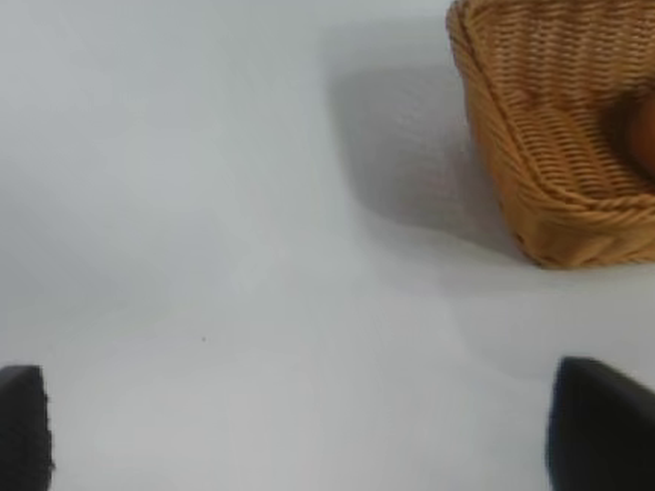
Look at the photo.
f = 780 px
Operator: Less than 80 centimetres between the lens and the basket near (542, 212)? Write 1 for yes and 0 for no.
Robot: 1
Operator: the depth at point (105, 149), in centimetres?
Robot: Around 50.7 centimetres.
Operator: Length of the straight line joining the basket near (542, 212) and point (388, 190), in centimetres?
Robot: Around 12.5 centimetres.
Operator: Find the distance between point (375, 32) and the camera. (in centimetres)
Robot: Around 60.4 centimetres.
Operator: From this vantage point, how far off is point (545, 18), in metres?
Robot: Around 0.507 metres.
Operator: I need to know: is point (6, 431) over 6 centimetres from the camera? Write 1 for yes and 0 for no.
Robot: 1
